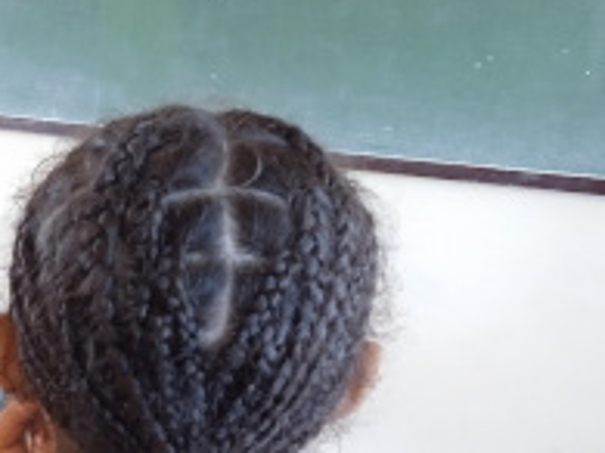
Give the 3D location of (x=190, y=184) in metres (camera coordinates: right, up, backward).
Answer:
(-0.06, 0.02, -0.62)

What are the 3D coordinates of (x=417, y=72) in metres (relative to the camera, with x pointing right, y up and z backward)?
(0.22, 0.31, -2.61)

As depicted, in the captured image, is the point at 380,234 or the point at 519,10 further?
the point at 519,10

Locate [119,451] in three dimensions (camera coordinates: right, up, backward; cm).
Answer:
(-9, -11, -61)

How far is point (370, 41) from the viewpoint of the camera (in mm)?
2635

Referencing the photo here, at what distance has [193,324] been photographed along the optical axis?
588 mm

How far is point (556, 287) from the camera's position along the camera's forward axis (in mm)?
2600

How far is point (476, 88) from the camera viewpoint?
2581 millimetres

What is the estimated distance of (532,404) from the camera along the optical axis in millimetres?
2667

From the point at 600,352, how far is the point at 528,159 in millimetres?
397

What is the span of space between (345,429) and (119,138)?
8.3 inches

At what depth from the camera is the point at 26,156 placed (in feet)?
9.96

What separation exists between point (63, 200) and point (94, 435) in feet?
0.40

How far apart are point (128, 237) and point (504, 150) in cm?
204

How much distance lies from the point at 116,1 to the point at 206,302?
232cm

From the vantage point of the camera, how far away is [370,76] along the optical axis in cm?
265

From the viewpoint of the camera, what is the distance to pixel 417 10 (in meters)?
2.59

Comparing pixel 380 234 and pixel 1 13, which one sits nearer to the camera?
pixel 380 234

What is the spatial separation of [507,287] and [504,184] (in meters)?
0.21

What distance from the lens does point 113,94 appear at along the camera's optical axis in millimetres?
2866

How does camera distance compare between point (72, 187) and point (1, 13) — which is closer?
point (72, 187)
